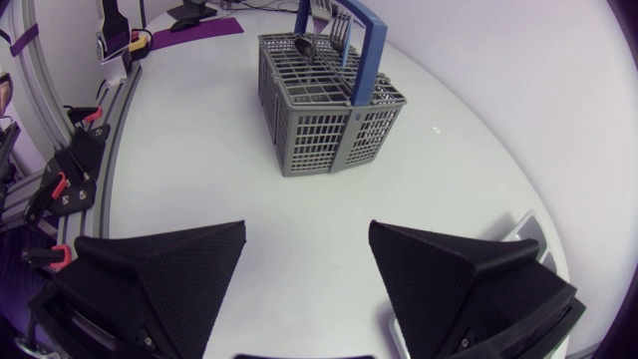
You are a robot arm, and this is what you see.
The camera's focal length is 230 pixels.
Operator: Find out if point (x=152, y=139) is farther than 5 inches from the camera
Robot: yep
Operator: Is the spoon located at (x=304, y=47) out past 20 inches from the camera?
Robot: nope
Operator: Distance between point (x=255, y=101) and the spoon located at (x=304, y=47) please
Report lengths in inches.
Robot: 5.9
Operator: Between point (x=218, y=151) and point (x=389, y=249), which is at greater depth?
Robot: point (x=218, y=151)
